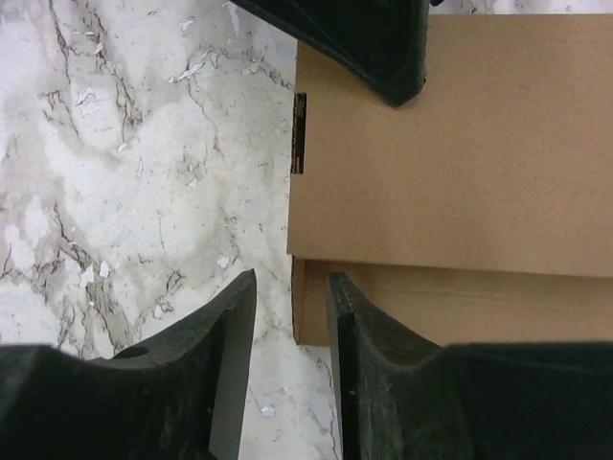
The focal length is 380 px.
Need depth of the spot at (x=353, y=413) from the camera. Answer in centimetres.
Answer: Somewhere near 8.0 centimetres.
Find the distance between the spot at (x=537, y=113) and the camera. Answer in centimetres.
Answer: Its depth is about 13.1 centimetres.
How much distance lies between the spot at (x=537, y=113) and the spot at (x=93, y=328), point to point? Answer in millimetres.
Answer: Roughly 234 millimetres in a straight line.
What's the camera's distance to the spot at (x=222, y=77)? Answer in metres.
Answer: Roughly 0.195 metres.
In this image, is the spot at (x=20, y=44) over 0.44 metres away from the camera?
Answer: No.
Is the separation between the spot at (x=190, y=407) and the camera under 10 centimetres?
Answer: Yes.
